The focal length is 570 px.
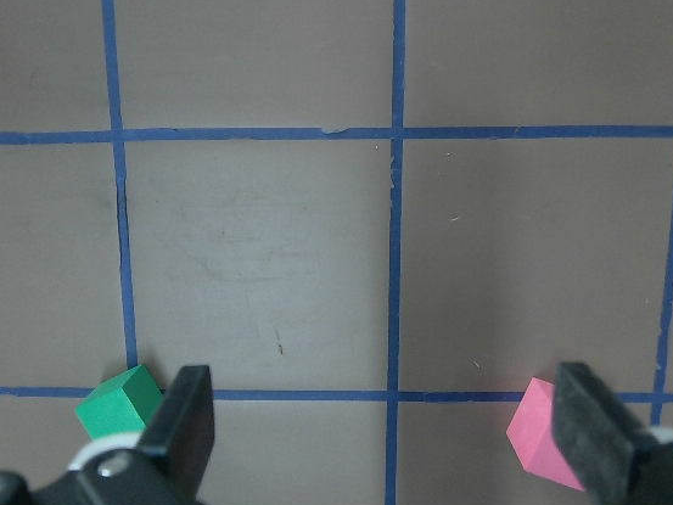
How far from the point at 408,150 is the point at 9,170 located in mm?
345

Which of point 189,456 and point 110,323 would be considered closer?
point 189,456

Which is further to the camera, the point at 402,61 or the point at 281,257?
the point at 281,257

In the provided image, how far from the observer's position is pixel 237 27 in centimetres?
46.3

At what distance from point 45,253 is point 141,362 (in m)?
0.129

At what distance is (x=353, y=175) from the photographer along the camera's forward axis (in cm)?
48.4

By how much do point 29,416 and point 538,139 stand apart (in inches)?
20.66

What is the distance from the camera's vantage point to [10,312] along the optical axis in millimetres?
520

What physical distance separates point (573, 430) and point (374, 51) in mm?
390

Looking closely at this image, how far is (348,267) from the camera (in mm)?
500

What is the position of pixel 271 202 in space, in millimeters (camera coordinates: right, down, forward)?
(-56, -43, 491)

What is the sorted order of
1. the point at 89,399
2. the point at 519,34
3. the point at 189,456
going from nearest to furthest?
the point at 189,456 < the point at 519,34 < the point at 89,399

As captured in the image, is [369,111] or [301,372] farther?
[301,372]

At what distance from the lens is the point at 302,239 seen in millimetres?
496

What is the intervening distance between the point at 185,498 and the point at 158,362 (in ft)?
1.525

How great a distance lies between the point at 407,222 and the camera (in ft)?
1.608

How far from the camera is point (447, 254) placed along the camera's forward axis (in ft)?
1.622

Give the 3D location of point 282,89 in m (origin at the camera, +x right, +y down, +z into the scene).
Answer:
(-0.045, -0.136, 0.472)

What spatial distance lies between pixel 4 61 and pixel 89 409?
0.302 meters

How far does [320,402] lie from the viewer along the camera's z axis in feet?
1.726

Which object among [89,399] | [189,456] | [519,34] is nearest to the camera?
[189,456]

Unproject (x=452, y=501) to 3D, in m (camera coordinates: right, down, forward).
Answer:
(0.109, 0.235, 0.541)

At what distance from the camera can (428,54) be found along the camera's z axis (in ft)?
1.514
